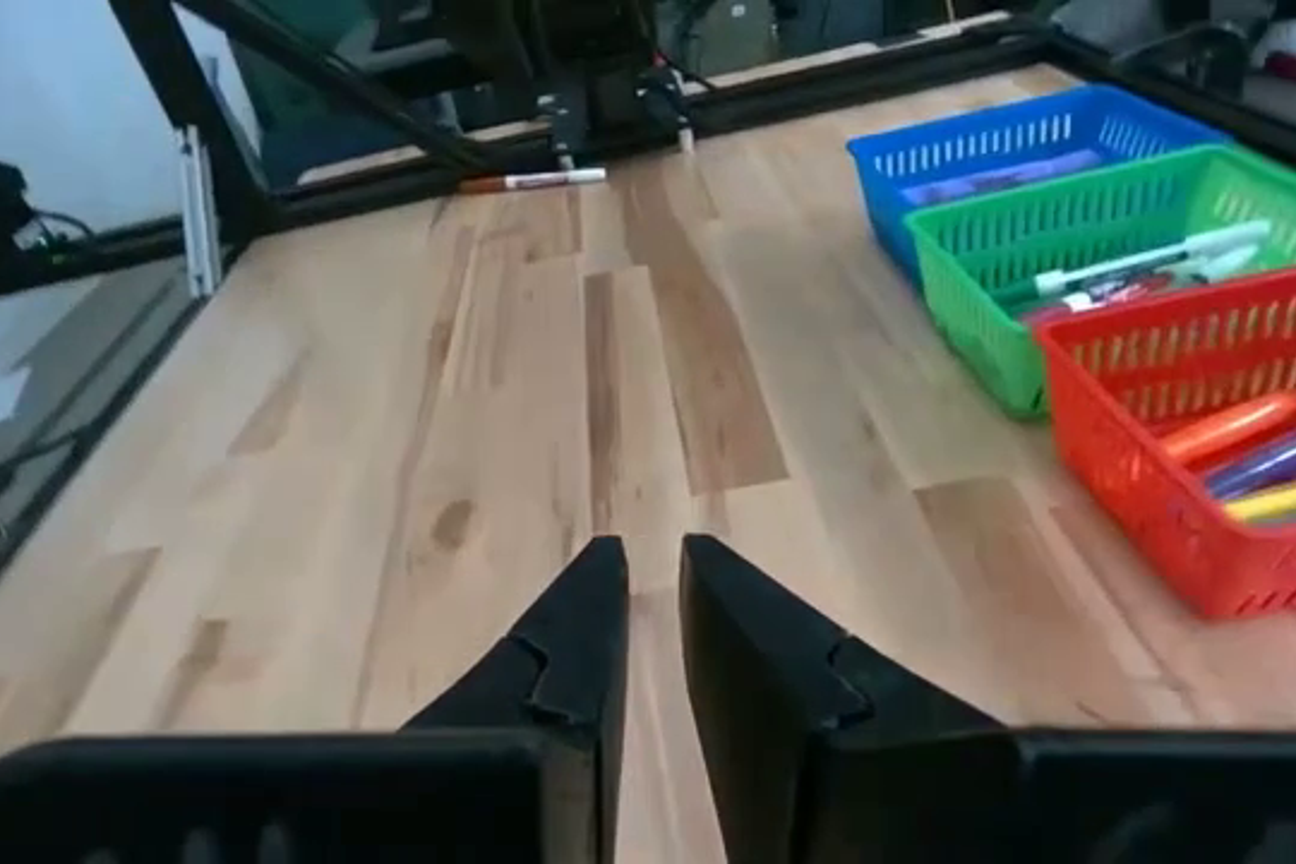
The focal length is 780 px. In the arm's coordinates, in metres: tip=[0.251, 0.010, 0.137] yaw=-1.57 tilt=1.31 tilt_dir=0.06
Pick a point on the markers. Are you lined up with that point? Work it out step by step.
Markers: at (1239, 423)
Going straight down, the gripper lands: below the picture
Offset right in the picture ≈ 0.207 m
Offset up in the picture ≈ 0.161 m
Picture right, in the arm's axes = (cos(yaw), sin(yaw)) = (cos(-1.57), sin(-1.57)) = (0.001, -1.000)
Picture up, in the arm's axes = (-sin(yaw), cos(yaw)) = (1.000, 0.001)
Move = offset right × picture right + offset up × picture up = 0.207 × (0.001, -1.000) + 0.161 × (1.000, 0.001) = (0.161, -0.207) m
New position = tip + move = (0.251, 0.010) + (0.161, -0.207) = (0.412, -0.197) m
Distance to move = √(0.161² + (-0.207)²) = 0.262 m
Lined up (within 0.02 m)? 0.262 ≥ 0.02, so no
